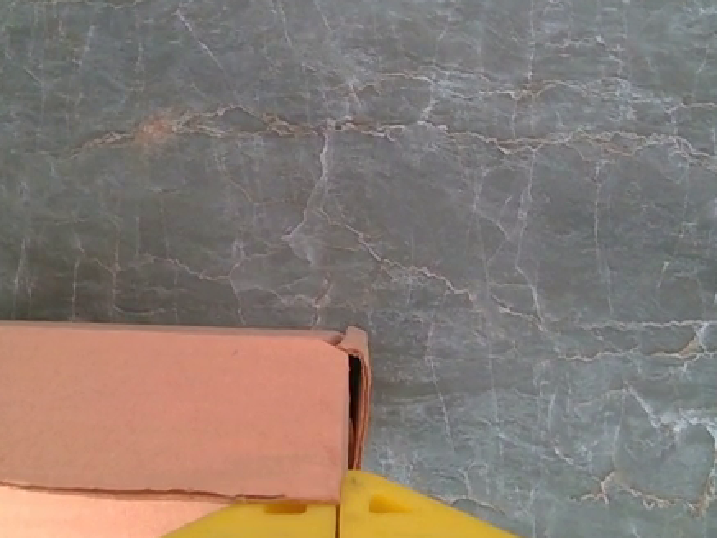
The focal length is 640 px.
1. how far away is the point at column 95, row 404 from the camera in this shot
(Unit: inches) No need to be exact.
Looks like 4 in.
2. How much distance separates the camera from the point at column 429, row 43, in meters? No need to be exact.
Approximately 0.22 m.
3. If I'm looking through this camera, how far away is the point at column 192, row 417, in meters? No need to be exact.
Approximately 0.10 m.
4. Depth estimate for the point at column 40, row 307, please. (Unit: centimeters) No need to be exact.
The camera is 22 cm from the point at column 40, row 307.
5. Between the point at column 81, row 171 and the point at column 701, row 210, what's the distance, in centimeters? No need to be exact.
About 21 cm, straight-line.
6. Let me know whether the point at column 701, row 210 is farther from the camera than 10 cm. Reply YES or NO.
YES
